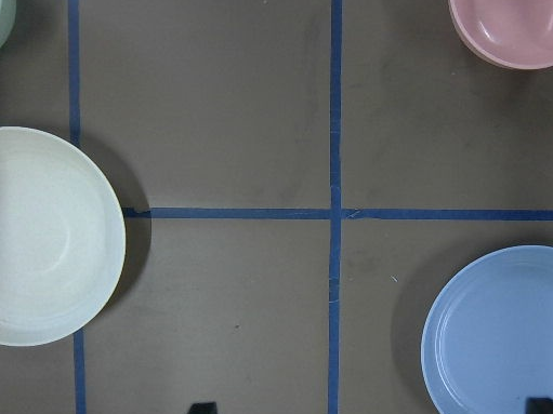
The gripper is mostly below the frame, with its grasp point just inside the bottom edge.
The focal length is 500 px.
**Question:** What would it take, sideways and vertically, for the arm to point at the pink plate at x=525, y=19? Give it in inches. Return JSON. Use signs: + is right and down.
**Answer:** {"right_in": 6.5, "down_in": -8.5}

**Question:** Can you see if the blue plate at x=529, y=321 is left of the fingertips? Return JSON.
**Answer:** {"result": false}

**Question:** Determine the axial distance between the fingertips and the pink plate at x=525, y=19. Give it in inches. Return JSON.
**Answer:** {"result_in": 12.9}

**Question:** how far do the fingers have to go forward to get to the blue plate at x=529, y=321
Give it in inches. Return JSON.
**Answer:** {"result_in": 12.6}

